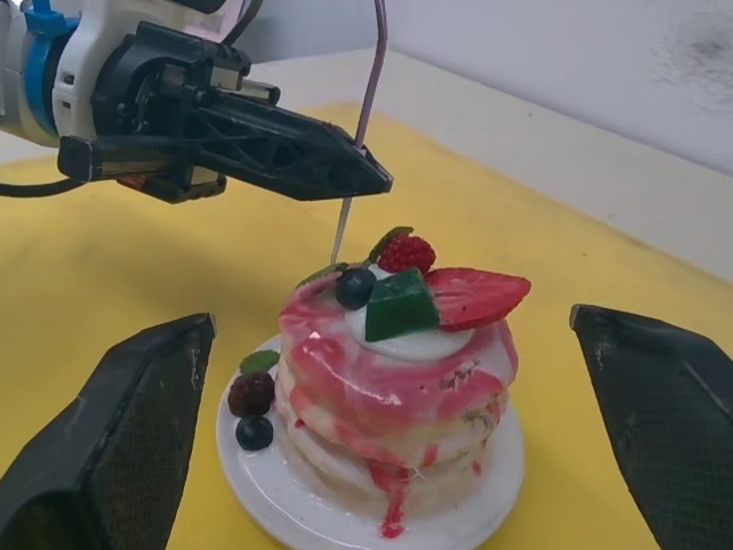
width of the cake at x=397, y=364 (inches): 3.0
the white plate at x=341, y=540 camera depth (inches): 6.8
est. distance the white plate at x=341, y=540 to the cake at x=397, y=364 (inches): 2.6
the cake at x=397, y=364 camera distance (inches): 6.1
